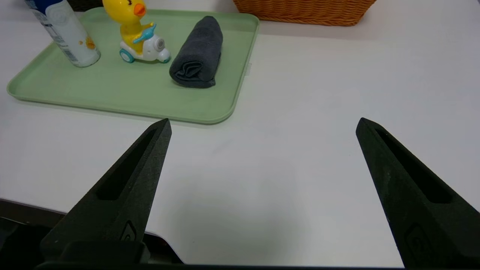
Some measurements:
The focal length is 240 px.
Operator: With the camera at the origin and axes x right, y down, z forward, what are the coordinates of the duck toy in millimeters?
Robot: (-157, -145, 384)
